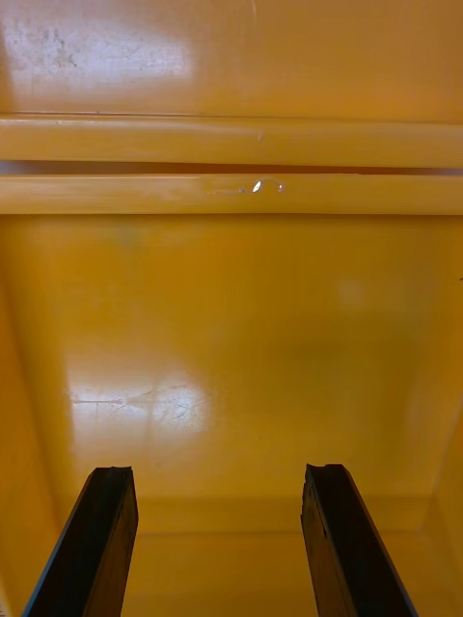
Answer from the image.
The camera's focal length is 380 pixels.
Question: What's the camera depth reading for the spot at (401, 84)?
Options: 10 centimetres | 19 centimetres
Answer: 19 centimetres

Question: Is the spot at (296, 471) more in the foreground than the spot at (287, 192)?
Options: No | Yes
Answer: No

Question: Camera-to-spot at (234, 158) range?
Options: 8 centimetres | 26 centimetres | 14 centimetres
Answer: 14 centimetres

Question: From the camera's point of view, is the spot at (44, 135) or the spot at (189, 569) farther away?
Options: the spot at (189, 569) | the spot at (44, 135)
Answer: the spot at (189, 569)

